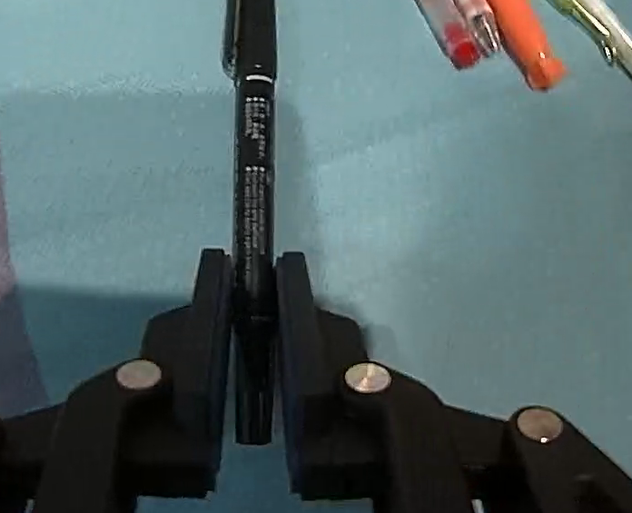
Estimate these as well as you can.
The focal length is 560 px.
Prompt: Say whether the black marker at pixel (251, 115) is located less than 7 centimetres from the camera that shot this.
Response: no

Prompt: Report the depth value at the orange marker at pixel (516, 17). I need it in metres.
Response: 0.161 metres

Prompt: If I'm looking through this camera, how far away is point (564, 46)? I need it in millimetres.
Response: 175 millimetres

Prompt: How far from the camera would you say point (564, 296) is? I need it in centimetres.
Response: 14.9 centimetres

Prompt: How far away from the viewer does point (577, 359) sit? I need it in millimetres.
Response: 145 millimetres

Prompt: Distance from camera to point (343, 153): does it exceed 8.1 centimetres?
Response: yes

